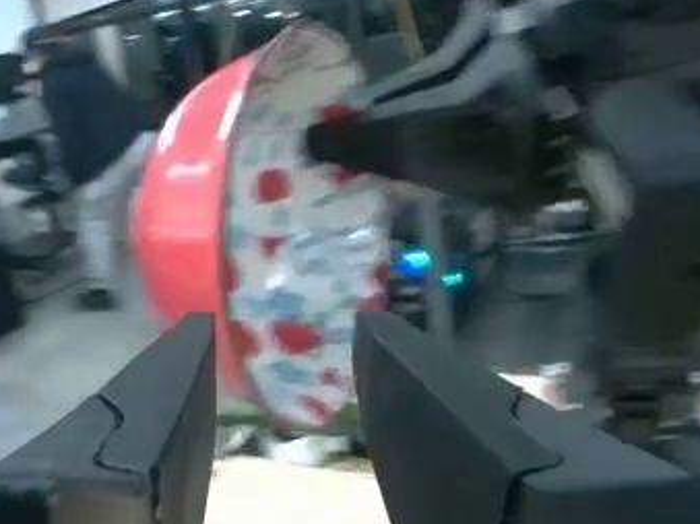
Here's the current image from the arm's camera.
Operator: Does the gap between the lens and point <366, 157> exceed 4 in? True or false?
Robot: True
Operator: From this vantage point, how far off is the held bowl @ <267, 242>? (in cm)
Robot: About 24.2 cm from the camera.
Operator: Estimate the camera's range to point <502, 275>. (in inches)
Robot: About 114.8 in.
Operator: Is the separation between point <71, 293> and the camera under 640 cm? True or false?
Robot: True
